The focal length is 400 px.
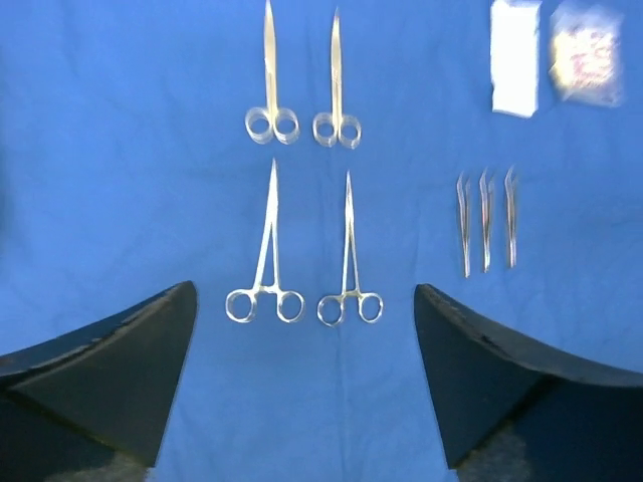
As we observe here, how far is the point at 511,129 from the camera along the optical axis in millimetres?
461

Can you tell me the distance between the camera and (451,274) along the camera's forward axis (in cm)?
44.2

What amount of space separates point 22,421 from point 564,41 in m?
0.587

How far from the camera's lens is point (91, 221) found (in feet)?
1.153

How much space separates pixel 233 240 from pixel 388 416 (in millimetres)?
249

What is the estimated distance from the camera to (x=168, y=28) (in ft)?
1.208

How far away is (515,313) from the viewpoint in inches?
18.22

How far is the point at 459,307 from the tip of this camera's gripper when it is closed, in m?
0.058

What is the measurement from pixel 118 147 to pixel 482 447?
374mm

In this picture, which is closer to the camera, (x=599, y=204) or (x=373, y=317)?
(x=373, y=317)

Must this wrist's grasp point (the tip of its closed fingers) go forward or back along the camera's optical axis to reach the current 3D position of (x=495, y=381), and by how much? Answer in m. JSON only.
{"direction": "back", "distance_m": 0.069}

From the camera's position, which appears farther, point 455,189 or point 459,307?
point 455,189

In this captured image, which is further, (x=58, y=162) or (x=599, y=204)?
(x=599, y=204)

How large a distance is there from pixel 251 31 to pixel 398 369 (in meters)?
0.379

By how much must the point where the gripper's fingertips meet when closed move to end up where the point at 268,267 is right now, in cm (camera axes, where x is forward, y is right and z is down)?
(24.2, -4.5, 0.5)

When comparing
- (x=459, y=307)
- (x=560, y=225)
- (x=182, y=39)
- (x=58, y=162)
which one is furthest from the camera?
(x=560, y=225)

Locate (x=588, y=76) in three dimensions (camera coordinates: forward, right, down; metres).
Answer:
(0.463, 0.319, -0.200)

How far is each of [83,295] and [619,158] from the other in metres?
0.634

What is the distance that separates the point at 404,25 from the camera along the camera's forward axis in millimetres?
428

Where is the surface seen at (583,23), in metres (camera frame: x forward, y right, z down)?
(0.473, 0.319, -0.269)

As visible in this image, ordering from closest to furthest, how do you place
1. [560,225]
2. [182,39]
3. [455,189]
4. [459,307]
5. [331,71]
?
1. [459,307]
2. [182,39]
3. [331,71]
4. [455,189]
5. [560,225]

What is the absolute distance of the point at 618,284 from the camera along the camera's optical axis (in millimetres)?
501

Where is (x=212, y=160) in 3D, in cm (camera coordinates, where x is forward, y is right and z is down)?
(37.8, -10.2, -8.2)

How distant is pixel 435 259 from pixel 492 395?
0.367m

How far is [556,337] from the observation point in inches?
18.78

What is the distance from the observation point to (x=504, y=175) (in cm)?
45.9

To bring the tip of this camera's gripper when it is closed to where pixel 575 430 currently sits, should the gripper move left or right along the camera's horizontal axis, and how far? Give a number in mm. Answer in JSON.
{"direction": "right", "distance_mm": 42}
